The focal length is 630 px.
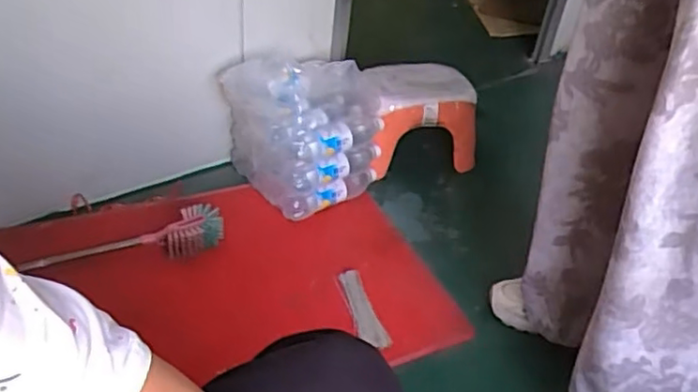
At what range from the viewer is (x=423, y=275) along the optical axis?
1159 millimetres

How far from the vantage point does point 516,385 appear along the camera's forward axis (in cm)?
102.2

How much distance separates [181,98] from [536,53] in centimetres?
114.9

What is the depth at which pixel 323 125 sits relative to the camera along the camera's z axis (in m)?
1.248

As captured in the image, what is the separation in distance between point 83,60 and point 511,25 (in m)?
1.566

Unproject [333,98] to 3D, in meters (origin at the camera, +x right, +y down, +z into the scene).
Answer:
(-0.033, -0.210, 1.343)

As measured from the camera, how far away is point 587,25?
732 mm

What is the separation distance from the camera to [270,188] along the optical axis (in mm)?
1344

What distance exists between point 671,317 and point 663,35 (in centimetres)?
32.8

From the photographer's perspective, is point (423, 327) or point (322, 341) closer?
point (322, 341)

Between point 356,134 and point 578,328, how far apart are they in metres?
0.558

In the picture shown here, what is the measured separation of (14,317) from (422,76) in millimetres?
1243

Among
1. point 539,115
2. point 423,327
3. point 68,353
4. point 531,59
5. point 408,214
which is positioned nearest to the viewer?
point 68,353

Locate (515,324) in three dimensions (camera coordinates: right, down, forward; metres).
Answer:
(0.294, 0.228, 1.107)

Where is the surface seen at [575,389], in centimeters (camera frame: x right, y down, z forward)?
(32.9, 28.1, 91.0)

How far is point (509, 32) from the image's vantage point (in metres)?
2.361

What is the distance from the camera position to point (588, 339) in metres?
0.820

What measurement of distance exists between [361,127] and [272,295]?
15.18 inches

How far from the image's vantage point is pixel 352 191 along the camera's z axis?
52.53 inches

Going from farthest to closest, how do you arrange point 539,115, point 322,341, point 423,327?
1. point 539,115
2. point 423,327
3. point 322,341

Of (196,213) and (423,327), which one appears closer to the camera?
(423,327)

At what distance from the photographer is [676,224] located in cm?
69.1

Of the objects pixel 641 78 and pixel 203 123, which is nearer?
pixel 641 78
